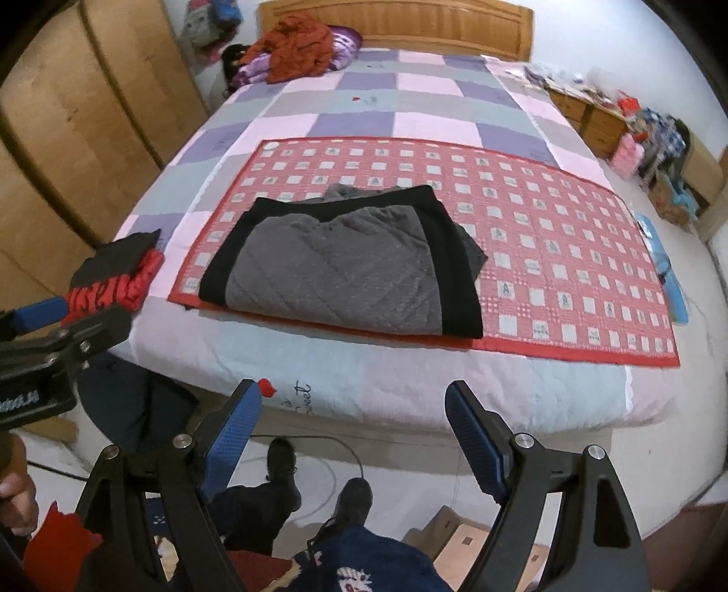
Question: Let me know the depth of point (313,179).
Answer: 73.5 cm

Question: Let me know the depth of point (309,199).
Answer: 66.3 cm

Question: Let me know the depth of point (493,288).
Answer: 52.6 cm

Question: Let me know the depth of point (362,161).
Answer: 75.5 cm

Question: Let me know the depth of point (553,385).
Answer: 42.3 cm

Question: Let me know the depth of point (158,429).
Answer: 60.5 cm

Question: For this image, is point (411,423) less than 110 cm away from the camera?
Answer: Yep

